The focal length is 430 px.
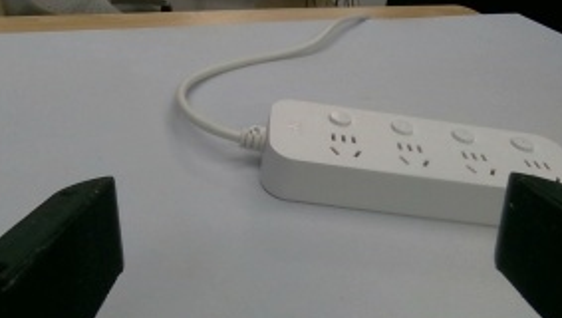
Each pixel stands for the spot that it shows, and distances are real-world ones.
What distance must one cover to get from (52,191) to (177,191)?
69 mm

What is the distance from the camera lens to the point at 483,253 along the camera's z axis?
251 mm

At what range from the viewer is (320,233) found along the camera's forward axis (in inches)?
9.53

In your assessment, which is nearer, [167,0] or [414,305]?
[414,305]

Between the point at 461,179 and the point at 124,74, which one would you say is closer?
the point at 461,179

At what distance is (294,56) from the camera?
0.43 metres

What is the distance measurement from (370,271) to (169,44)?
11.33 inches

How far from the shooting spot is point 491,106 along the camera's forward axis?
40.8 cm

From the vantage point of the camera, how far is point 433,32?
0.55 m

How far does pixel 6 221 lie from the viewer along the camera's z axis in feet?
0.70

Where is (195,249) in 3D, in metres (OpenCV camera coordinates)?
(-0.044, 0.046, 0.219)

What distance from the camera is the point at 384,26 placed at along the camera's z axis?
0.54m

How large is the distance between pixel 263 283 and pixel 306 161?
73mm

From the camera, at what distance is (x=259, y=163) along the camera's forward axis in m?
0.28

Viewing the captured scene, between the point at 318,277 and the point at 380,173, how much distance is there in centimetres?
7.0

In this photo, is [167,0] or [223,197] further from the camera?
[167,0]

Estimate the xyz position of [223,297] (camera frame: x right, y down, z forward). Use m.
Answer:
(-0.027, 0.064, 0.198)

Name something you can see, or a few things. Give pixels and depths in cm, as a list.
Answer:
- power strip [418, 161]: 25.9 cm
